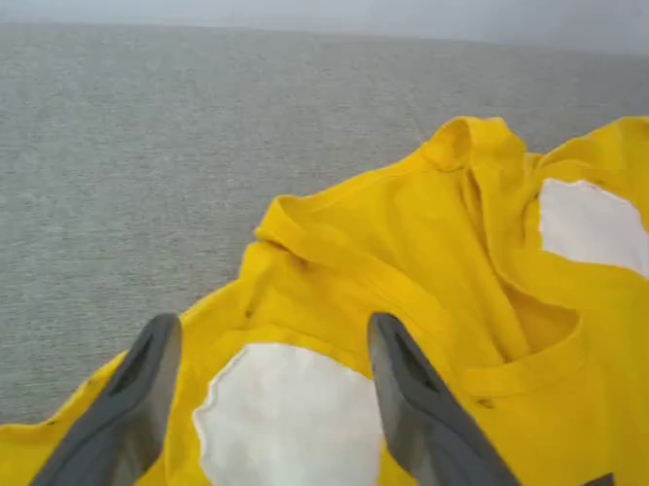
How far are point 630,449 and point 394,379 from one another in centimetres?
13.9

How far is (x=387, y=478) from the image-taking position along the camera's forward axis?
6.22 inches

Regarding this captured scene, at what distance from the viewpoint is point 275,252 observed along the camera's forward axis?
19.1cm

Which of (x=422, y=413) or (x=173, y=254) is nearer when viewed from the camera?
(x=422, y=413)

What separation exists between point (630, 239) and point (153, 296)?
0.759 feet

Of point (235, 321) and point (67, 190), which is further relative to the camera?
point (67, 190)

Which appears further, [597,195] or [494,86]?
[494,86]

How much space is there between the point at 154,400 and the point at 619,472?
0.167 meters

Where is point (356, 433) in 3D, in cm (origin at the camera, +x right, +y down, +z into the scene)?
(1.1, 6.6, 16.5)

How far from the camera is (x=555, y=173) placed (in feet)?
0.897

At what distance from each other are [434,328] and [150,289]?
11.4 cm

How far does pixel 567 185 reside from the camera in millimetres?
270

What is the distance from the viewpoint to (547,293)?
0.214 meters

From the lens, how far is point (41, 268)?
0.189 m

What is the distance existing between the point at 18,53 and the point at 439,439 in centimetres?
33.0

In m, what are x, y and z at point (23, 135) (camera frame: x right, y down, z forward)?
(-0.152, -0.055, 0.234)

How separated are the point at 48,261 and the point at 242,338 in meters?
0.089

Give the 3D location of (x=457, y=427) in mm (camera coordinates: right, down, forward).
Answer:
(20, 28, 75)

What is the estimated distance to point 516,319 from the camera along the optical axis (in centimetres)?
20.1

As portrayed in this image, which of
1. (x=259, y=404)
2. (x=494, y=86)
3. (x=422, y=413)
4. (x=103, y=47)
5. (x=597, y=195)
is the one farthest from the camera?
(x=494, y=86)

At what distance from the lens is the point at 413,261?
0.206 m

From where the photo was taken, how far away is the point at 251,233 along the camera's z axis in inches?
8.72

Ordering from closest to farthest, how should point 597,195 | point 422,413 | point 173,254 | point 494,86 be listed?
point 422,413, point 173,254, point 597,195, point 494,86
